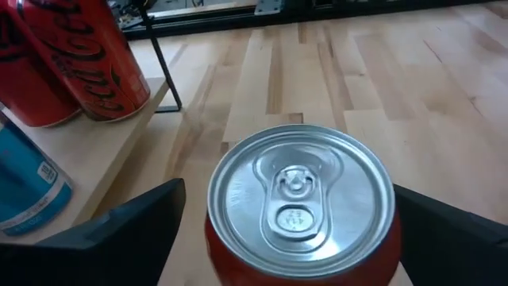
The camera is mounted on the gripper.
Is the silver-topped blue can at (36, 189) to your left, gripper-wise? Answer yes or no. Yes.
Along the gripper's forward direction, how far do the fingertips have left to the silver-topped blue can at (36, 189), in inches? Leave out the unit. 1.8
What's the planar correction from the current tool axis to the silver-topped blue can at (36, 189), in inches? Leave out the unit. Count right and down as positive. (-5.9, 1.0)
